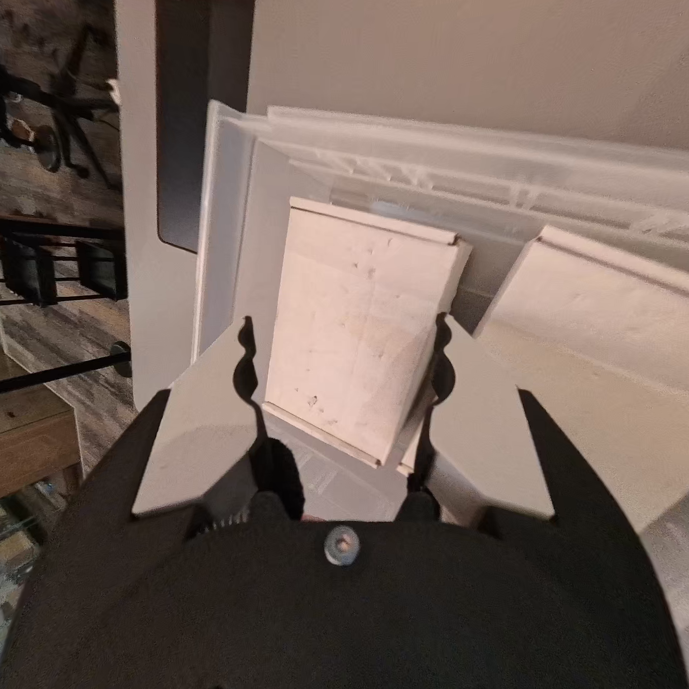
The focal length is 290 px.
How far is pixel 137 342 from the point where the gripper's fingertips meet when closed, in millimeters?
385

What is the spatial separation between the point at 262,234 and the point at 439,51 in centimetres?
17.9

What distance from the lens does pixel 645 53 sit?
0.14 meters

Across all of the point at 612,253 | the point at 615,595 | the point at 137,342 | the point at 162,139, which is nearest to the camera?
the point at 615,595

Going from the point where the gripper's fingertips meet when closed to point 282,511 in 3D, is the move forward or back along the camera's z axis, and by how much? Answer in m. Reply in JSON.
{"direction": "back", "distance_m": 0.095}

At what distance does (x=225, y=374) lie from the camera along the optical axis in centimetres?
9.3

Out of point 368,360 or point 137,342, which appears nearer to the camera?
point 368,360

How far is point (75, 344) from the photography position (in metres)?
2.20

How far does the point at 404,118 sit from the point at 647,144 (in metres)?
0.13

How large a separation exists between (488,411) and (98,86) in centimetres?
221.3

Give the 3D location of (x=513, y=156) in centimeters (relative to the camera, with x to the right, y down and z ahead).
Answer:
(5.7, -6.3, 9.7)

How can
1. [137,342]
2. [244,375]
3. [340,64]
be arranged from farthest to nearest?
[137,342], [340,64], [244,375]

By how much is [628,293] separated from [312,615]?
159 mm

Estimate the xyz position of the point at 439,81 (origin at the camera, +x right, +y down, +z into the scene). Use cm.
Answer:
(5.9, -16.3, 18.0)

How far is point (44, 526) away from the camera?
367.4 centimetres

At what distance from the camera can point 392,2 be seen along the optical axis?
0.18 metres

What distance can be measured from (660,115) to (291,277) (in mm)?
209

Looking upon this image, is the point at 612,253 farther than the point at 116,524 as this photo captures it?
Yes

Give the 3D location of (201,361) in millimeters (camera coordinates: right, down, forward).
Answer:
(-49, 6, 98)

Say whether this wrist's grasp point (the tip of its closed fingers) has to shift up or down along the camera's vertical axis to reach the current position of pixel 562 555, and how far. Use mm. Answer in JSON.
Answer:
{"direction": "down", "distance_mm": 53}

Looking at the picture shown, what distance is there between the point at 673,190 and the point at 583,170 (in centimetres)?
2.6

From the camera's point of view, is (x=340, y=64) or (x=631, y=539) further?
(x=340, y=64)

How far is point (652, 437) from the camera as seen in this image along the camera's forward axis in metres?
0.13

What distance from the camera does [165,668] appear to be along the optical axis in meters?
0.04

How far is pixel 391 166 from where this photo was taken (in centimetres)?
15.0

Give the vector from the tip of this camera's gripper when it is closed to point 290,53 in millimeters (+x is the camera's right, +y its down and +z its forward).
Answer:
(-41, -203, 66)

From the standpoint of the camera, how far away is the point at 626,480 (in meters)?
0.14
